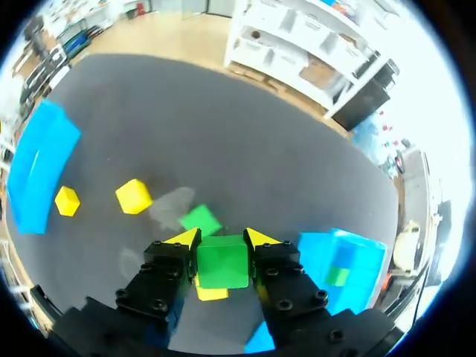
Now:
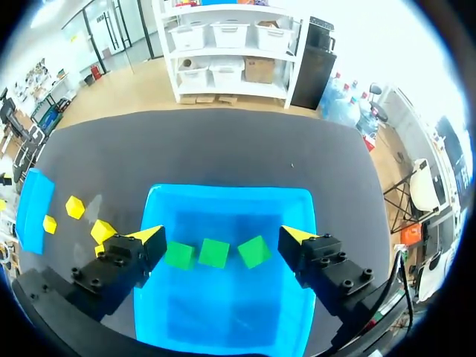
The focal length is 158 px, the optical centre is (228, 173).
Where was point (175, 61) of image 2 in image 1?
[242, 27]
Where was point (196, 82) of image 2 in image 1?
[254, 55]
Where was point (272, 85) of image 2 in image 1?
[322, 92]
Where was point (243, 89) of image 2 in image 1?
[295, 83]
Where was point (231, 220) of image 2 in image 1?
[336, 248]
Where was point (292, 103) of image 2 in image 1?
[333, 117]
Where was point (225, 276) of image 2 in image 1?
hidden
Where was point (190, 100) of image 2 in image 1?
[239, 70]
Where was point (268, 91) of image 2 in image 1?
[316, 95]
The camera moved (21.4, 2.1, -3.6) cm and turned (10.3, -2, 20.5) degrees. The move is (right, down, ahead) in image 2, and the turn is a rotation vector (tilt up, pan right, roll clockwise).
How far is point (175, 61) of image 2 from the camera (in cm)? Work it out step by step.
Same point in image 1: (242, 27)
Lens distortion: too large to triangulate
Depth: about 110.6 cm
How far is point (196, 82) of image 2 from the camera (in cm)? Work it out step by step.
Same point in image 1: (254, 55)
Lens distortion: too large to triangulate
Depth: about 122.6 cm
